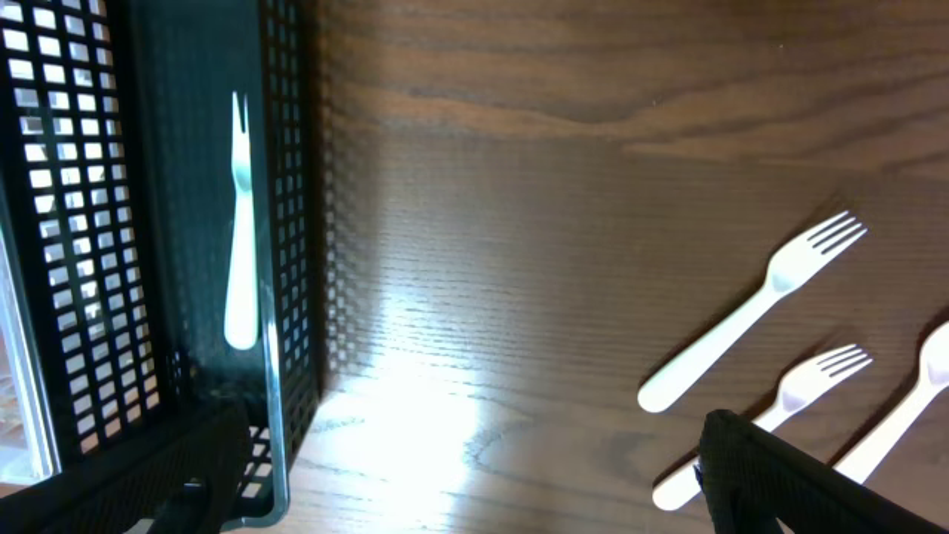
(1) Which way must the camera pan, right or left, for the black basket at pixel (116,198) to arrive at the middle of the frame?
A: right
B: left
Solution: B
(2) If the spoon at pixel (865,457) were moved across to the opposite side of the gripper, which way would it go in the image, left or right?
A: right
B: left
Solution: B
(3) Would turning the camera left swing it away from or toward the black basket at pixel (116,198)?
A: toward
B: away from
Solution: A
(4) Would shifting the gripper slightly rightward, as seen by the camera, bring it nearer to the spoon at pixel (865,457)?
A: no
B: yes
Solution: B
